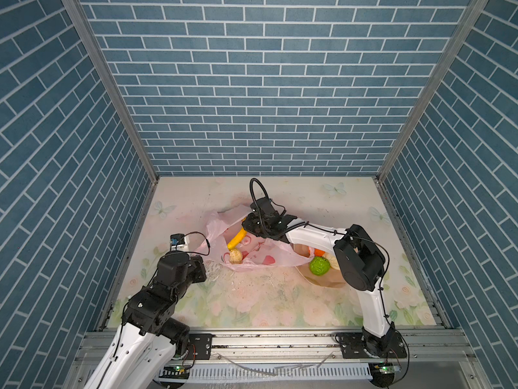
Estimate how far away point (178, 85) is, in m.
0.906
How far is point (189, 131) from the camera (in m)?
1.061
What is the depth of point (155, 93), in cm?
92.9
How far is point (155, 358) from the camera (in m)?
0.587
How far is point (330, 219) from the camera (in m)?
1.071
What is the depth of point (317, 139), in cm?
110.0
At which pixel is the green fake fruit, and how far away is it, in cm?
(319, 266), 86.1 cm
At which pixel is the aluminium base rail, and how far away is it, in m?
(324, 347), 0.765 m
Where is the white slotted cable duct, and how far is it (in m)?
(294, 372), 0.714 m
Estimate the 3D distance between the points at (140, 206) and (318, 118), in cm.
91.5
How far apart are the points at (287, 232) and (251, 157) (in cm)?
59.6
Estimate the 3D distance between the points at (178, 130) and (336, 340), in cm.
101.0
